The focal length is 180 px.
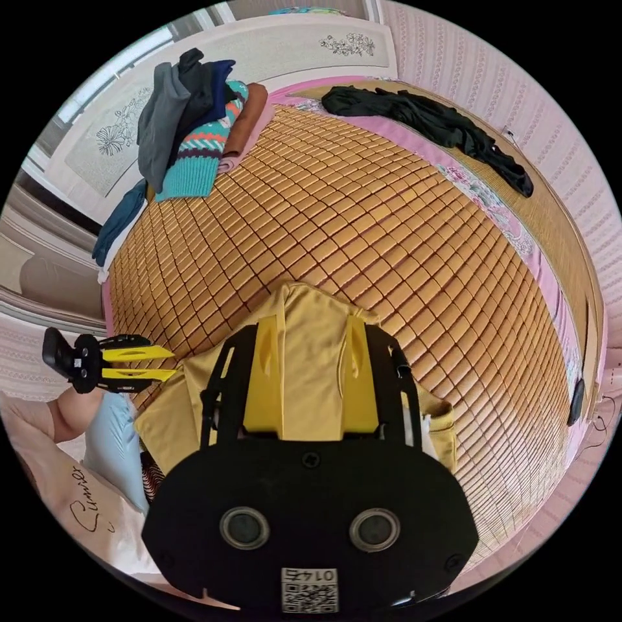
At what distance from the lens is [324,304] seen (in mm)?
236

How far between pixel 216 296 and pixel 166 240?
226mm

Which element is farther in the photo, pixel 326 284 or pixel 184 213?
pixel 184 213

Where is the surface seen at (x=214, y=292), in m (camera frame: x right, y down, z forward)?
(-0.152, -0.040, 0.260)

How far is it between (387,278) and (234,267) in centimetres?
22.7

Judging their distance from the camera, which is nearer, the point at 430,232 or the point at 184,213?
the point at 430,232

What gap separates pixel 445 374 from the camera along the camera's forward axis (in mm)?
201

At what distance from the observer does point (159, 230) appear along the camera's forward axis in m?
0.316

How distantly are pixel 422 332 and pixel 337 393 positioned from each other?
13.8cm

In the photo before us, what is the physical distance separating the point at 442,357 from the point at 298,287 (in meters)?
0.219

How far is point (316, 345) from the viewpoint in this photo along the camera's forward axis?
23.0cm

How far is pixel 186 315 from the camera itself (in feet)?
0.855

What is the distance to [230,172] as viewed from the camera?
0.313 metres

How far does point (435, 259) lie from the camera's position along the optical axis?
228mm

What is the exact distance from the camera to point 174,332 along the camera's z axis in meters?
0.258

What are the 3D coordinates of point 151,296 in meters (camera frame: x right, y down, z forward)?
(-0.322, -0.044, 0.280)

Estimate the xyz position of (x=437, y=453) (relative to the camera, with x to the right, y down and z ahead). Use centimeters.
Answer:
(18.0, 19.4, 18.1)

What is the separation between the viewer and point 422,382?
0.674ft

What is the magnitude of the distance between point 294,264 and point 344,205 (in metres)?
0.129

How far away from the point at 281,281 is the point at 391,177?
280 mm
